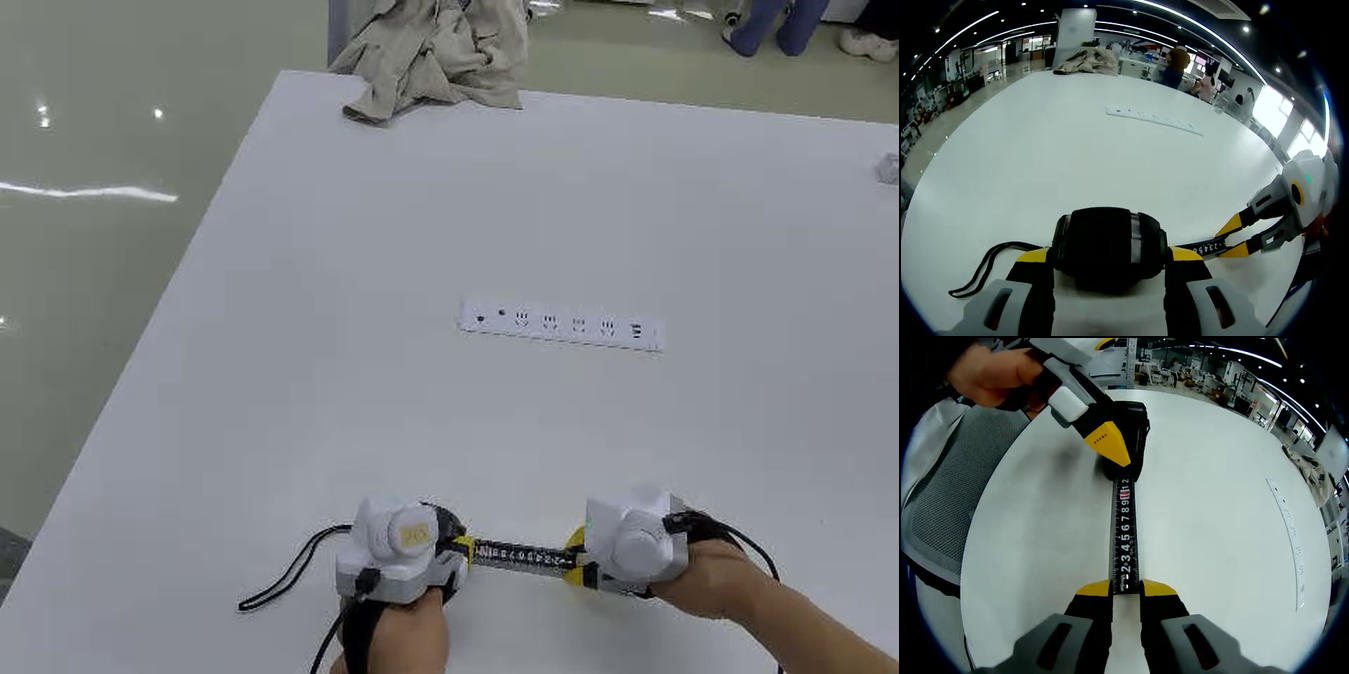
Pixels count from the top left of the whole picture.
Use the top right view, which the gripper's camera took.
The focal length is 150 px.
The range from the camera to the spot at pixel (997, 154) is eight inches.
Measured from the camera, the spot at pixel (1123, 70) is ninety-six inches away.
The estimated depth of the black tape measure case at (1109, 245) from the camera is three inches.
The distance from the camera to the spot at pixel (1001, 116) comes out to eleven inches.
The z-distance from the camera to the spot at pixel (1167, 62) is eighty-three inches.
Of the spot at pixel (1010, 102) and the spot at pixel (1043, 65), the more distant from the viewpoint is the spot at pixel (1043, 65).
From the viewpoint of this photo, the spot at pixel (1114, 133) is eleven inches away.
